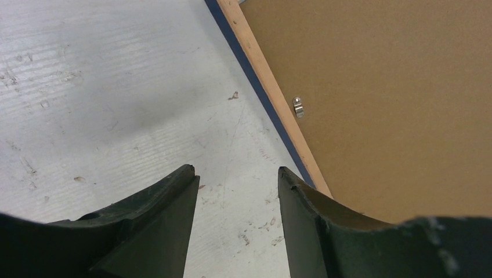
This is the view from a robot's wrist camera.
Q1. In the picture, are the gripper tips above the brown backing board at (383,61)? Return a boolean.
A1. False

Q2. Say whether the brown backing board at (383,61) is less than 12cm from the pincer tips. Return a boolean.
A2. False

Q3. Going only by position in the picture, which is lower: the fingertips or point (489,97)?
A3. The fingertips

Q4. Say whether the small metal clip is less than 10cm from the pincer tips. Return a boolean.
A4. False

